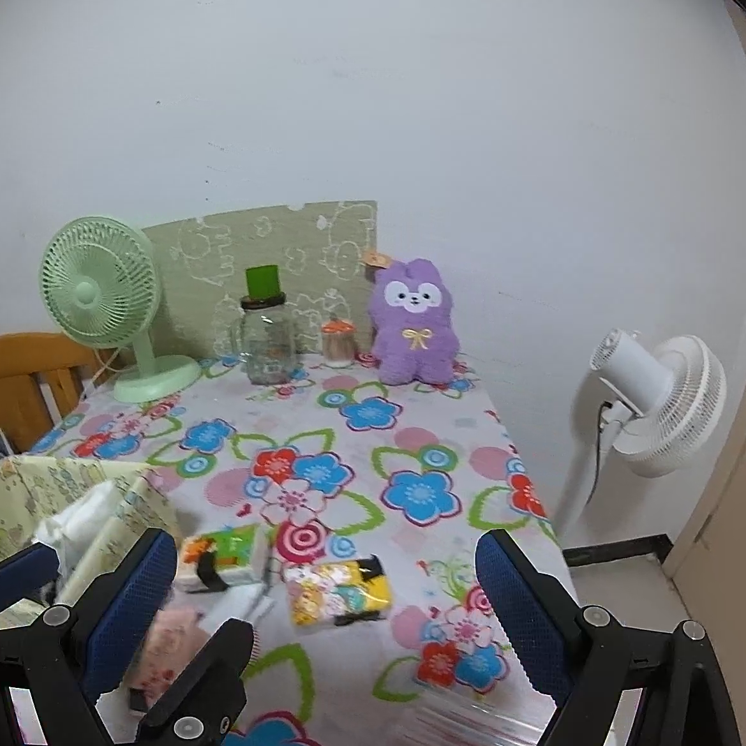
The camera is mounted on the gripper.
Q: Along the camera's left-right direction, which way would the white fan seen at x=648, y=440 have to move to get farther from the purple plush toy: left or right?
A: Right.
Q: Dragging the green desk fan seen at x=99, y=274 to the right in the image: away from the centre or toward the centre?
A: Toward the centre.
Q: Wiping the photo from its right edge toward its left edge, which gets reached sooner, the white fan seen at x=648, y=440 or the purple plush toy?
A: The white fan.
